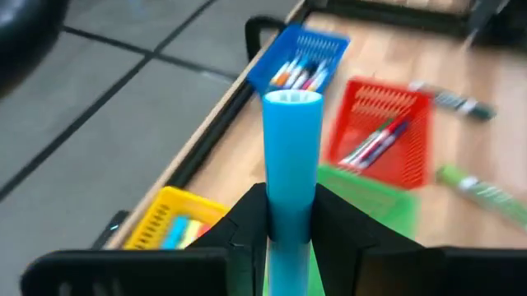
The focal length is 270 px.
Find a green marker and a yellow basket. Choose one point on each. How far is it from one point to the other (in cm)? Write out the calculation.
Green marker: pixel (495, 200), depth: about 31.3 cm
Yellow basket: pixel (176, 201), depth: about 32.0 cm
Offset in the image plane: about 38.0 cm
Depth offset = 32.0 - 31.3 = 0.7 cm
Straight-line distance = sqrt(offset in the image plane^2 + depth offset^2) = sqrt(38.0^2 + 0.7^2) = 38.0 cm
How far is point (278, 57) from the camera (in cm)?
47.3
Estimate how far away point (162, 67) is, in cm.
197.4
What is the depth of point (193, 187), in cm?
37.4
